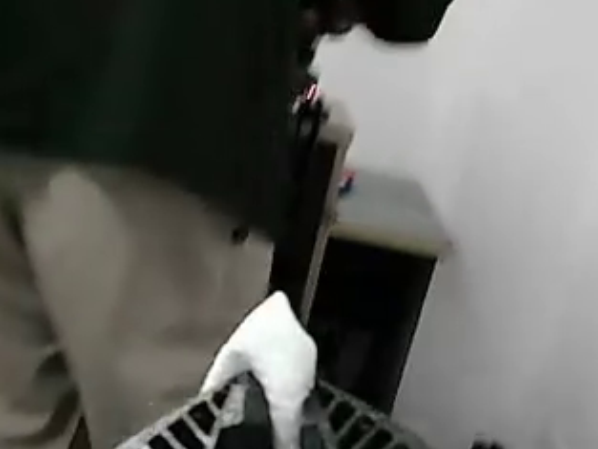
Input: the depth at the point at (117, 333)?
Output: 75.0 cm
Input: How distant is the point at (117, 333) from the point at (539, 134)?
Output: 122.3 cm
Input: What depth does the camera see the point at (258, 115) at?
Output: 73.6 cm
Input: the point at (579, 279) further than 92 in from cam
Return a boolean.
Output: False
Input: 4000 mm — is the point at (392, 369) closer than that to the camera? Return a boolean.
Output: True
